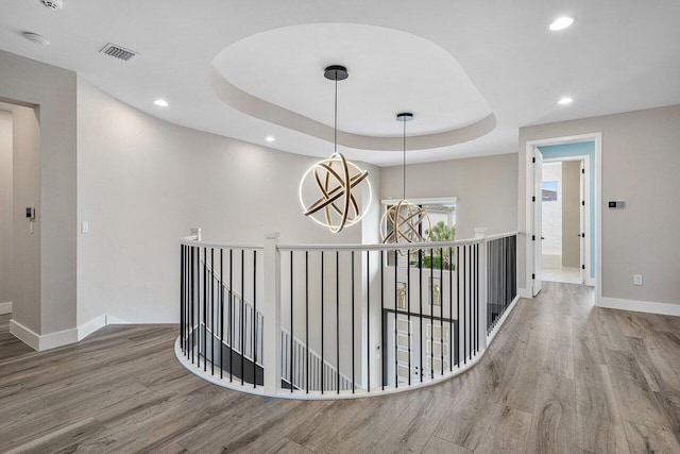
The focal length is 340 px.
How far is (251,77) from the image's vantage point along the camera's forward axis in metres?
3.62

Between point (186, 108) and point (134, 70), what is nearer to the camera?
point (134, 70)

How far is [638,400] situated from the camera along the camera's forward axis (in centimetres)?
211

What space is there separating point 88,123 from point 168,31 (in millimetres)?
1562

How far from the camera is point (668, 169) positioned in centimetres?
391

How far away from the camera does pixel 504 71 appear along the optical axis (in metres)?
2.96

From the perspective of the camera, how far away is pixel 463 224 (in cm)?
693

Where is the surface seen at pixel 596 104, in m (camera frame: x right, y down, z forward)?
(2.88, -1.37, 3.84)

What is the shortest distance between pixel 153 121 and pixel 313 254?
4.01 m

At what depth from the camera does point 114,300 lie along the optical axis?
3.72 m

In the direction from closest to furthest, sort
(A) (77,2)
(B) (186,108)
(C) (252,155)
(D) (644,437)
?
(D) (644,437)
(A) (77,2)
(B) (186,108)
(C) (252,155)

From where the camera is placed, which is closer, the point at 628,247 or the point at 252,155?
the point at 628,247

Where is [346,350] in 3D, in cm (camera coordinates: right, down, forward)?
(15, 267, 743)

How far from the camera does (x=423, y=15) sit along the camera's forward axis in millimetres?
2152

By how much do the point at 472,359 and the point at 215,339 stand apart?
11.3 ft

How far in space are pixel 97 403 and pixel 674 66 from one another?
5.12m

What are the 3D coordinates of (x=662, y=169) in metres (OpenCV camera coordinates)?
(3.71, -0.66, 3.94)

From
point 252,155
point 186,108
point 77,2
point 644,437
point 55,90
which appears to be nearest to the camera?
point 644,437

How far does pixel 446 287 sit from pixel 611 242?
2.60m

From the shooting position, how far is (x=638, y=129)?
159 inches

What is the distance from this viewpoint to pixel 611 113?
4.13 metres

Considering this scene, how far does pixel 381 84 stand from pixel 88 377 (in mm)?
3757

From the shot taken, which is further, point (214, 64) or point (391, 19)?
point (214, 64)
